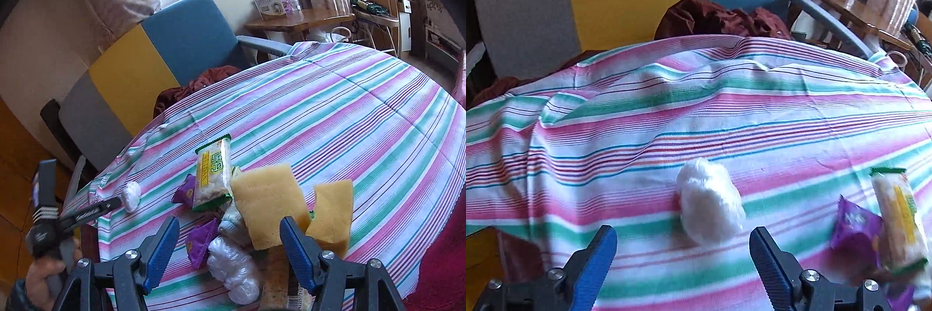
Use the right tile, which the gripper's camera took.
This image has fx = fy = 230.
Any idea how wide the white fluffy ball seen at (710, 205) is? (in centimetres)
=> My estimate is 4.4 centimetres.
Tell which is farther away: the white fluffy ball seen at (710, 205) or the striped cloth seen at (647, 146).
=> the striped cloth
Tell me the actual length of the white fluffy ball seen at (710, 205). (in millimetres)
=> I'd guess 67 millimetres.
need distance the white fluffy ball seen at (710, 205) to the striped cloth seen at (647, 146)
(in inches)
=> It's about 3.4 inches.
